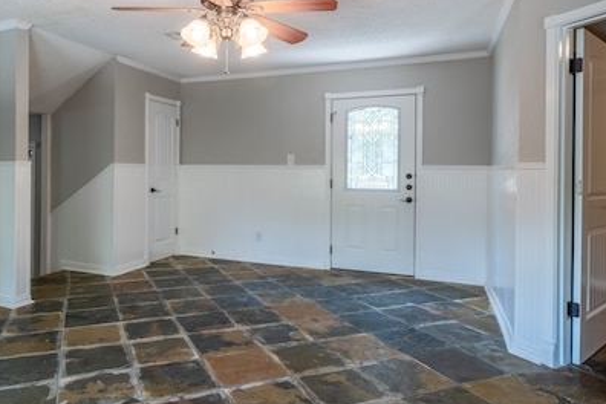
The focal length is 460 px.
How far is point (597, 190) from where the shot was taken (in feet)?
10.1

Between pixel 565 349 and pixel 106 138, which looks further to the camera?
pixel 106 138

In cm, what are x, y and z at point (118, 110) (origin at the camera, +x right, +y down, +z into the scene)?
(-191, -94, 445)

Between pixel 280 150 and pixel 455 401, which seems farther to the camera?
pixel 280 150

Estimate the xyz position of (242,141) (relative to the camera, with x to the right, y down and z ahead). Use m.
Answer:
(-0.75, -0.74, 5.43)

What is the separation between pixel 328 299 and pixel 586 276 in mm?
1874

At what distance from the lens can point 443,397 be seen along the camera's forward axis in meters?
2.51

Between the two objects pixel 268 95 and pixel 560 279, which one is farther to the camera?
pixel 268 95

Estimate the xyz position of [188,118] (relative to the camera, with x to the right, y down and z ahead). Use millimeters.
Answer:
(-1447, -1054, 5562)

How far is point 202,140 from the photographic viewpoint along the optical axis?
555cm

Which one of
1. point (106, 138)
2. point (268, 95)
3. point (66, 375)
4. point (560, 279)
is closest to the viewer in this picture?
point (66, 375)

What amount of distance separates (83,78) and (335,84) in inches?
107

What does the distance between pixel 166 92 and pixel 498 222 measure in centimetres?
374

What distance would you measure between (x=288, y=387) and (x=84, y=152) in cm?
340

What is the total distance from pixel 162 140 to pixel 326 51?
2.20 meters

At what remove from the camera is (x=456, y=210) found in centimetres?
484

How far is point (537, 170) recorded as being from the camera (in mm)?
2915

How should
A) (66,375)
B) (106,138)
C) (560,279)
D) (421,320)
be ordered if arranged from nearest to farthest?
(66,375)
(560,279)
(421,320)
(106,138)

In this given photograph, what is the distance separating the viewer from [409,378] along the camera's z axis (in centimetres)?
269

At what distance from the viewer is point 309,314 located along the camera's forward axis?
3.67 meters

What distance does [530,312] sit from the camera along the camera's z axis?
3.02 meters

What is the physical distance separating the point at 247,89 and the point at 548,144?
3.40 m

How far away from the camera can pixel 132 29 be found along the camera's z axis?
3571mm
